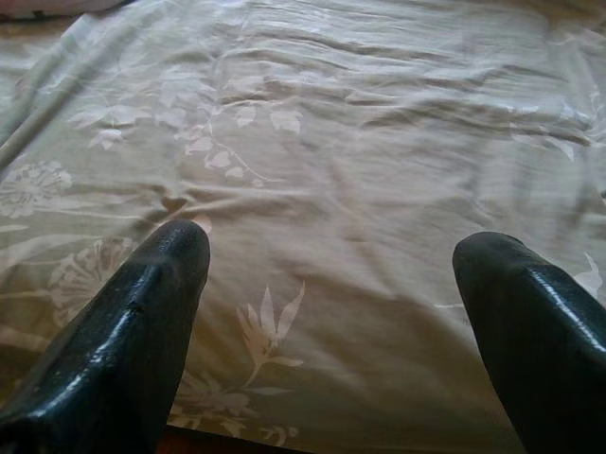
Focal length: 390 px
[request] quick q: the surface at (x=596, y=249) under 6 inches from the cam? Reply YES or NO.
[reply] NO
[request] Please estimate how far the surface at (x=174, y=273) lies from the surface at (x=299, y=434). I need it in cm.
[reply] Close to 31.5 centimeters.
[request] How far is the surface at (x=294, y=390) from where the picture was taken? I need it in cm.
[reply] Maybe 27.9 centimeters.
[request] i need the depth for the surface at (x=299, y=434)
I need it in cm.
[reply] 33.7 centimeters, roughly.
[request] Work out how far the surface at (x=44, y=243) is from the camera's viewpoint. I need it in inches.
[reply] The surface at (x=44, y=243) sits about 11.4 inches away.
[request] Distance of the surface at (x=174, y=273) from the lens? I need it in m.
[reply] Depth: 0.077 meters.
